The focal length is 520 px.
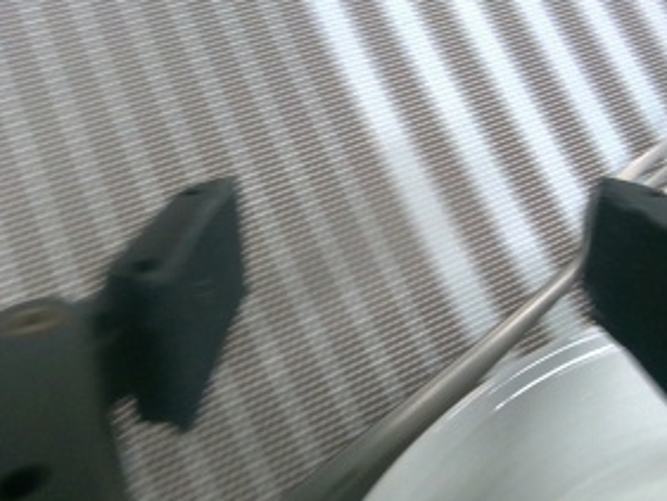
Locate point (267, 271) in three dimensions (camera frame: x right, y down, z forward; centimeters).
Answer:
(-1.7, 0.6, 14.0)

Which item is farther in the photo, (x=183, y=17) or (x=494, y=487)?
(x=183, y=17)

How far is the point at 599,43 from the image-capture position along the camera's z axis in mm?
169

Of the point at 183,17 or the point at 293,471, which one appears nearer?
the point at 293,471

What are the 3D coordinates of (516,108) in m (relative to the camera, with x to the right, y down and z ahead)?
(0.058, -0.045, 0.160)

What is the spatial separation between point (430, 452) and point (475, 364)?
0.98 inches

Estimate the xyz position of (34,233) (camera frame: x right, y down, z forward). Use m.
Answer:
(-0.076, -0.004, 0.139)

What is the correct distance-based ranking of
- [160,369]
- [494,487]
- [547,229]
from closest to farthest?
[160,369] < [494,487] < [547,229]

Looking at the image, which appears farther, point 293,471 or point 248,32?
point 248,32

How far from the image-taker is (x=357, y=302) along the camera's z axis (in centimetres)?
13.9

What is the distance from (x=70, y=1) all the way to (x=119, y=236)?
7.4 centimetres

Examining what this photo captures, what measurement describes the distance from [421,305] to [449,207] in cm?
3.0

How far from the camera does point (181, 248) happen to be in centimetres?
8.2

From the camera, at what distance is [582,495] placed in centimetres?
12.3

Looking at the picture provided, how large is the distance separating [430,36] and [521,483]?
134mm

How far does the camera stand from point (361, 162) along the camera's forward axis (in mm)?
150

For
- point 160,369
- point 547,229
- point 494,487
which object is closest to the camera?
point 160,369

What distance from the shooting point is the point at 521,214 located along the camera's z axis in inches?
5.89

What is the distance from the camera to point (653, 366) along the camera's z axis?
0.086m

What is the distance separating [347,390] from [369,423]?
0.010 m

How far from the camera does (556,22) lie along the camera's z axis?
0.170 m

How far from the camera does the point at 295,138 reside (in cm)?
15.1

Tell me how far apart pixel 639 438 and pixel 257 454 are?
0.100 meters
